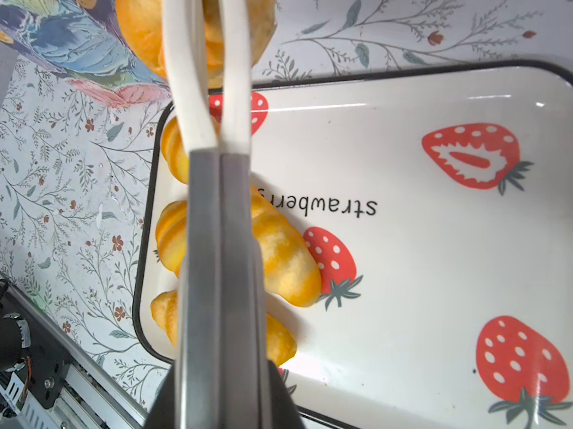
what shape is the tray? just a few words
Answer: rectangle with rounded corners
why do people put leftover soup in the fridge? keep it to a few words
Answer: so it doesn't spoil
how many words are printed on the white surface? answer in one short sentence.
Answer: there is one word printed on it.
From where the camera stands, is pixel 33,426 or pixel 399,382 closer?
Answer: pixel 399,382
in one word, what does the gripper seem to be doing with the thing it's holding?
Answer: moving
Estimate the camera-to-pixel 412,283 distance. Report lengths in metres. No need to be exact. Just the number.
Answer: 0.27
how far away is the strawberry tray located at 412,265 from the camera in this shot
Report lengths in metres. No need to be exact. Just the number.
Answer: 0.27
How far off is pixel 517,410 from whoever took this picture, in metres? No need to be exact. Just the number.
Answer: 0.25
